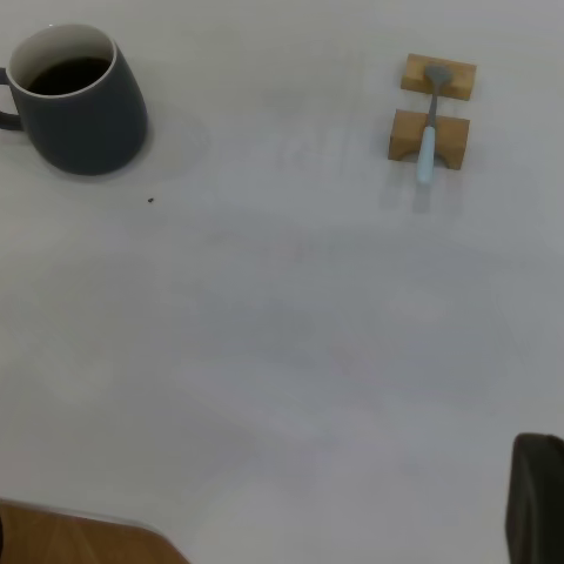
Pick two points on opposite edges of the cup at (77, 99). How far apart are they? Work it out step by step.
Physical size ≈ 9.3 cm
Edges: (23, 130), (129, 71)
Size in the image = √((129 − 23)² + (130 − 71)²) = 121 px
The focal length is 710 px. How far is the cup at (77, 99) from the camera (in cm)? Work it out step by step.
Depth = focal length × physical size ÷ size in the image = 710 × 9.3 ÷ 121 = 54.6 cm
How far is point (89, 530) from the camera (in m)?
0.448
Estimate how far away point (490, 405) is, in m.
0.488
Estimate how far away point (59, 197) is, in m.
0.571
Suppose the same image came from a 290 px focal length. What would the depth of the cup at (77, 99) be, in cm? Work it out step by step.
Depth = focal length × physical size ÷ size in the image = 290 × 9.3 ÷ 121 = 22.3 cm
